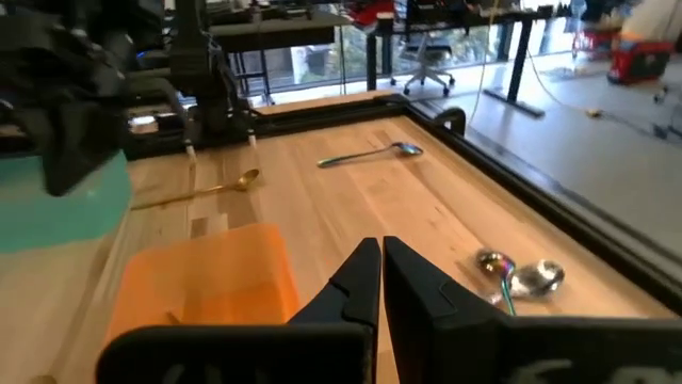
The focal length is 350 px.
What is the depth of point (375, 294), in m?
0.07
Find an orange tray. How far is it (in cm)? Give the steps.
Pixel: (214, 281)
Edges: (119, 289), (290, 271)
Size in the image = √((290 − 119)² + (289 − 271)²) = 172 px
Physical size ≈ 14.6 cm
Depth = focal length × physical size ÷ size in the image = 350 × 14.6 ÷ 172 = 29.7 cm
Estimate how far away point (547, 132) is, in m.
2.63
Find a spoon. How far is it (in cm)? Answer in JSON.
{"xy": [408, 148], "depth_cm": 56.7}
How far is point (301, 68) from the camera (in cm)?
340.2
